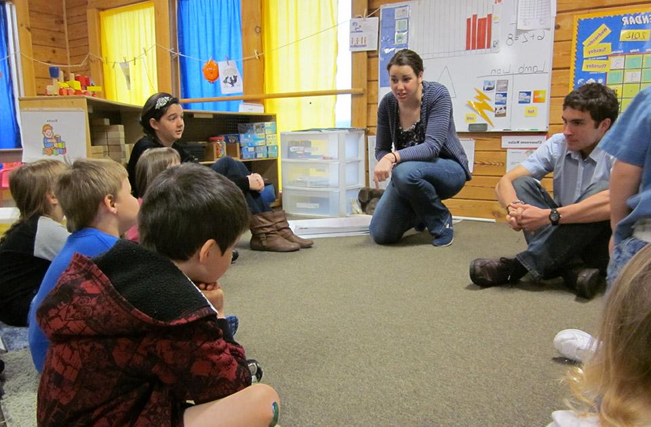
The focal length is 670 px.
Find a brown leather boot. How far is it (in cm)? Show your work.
Location: (268, 235)
Edges: (251, 219), (290, 251)
Apparent span = sqrt((290 - 251)^2 + (251 - 219)^2) = 50 px
Actual span ≈ 27.4 cm
Depth = focal length * actual span / apparent span = 670 * 27.4 / 50 = 367.2 cm
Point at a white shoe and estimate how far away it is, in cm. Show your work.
Location: (575, 344)
Edges: (554, 339), (595, 349)
Apparent span = sqrt((595 - 554)^2 + (349 - 339)^2) = 42 px
Actual span ≈ 13.3 cm
Depth = focal length * actual span / apparent span = 670 * 13.3 / 42 = 212.2 cm
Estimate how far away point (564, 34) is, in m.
4.04
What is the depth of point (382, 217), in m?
3.64
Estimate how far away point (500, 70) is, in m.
4.24
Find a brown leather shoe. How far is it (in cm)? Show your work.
Location: (492, 271)
Edges: (470, 272), (523, 274)
Apparent span = sqrt((523 - 470)^2 + (274 - 272)^2) = 53 px
Actual span ≈ 22.2 cm
Depth = focal length * actual span / apparent span = 670 * 22.2 / 53 = 280.6 cm
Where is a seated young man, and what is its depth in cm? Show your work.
Location: (569, 207)
Edges: (535, 278), (598, 83)
Apparent span = sqrt((598 - 535)^2 + (278 - 83)^2) = 205 px
Actual span ≈ 84.2 cm
Depth = focal length * actual span / apparent span = 670 * 84.2 / 205 = 275.2 cm
